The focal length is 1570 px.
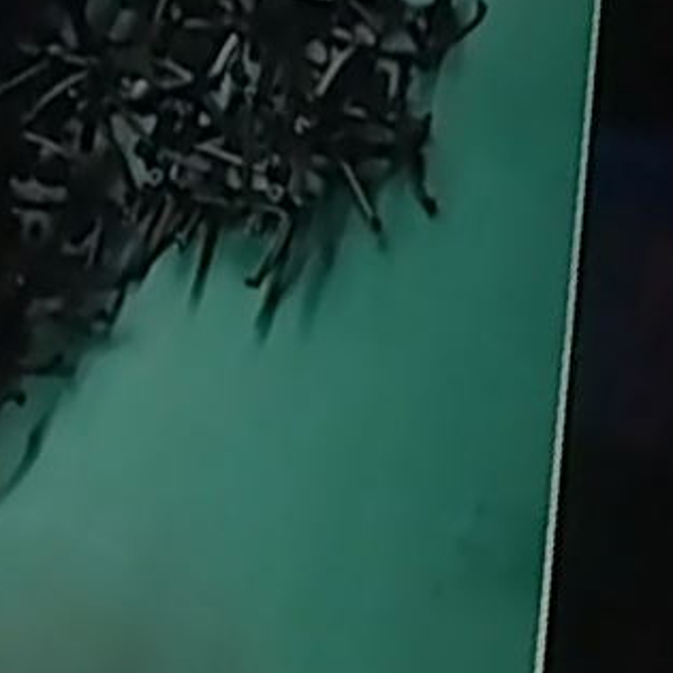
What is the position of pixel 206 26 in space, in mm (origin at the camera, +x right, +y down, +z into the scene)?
(-46, -109, 546)

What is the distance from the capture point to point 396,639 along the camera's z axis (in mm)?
380

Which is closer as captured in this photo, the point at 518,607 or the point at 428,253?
the point at 518,607

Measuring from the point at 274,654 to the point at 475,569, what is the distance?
5.4 centimetres

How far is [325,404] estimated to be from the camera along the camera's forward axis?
436 mm

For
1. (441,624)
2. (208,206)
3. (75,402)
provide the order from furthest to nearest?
(208,206) > (75,402) > (441,624)

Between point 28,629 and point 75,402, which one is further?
point 75,402

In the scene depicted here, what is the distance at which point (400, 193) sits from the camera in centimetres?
49.9

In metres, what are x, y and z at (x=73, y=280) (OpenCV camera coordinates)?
(-0.078, -0.017, 0.466)

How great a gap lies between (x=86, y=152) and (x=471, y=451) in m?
0.161

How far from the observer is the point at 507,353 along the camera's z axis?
442 mm

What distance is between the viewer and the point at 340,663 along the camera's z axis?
378mm

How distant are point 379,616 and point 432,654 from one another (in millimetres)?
16

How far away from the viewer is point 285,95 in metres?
0.501

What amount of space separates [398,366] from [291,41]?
0.139 metres

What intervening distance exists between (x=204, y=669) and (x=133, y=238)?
0.153m

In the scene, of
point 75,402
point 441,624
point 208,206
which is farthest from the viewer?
point 208,206

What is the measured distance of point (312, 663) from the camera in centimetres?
37.8

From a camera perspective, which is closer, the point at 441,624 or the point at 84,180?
the point at 441,624

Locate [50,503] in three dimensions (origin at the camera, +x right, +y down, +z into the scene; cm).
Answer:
(-7.5, 4.3, 41.2)

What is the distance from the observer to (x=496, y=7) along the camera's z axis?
1.854ft

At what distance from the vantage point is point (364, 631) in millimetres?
382

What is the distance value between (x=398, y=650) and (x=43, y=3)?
28.6 centimetres
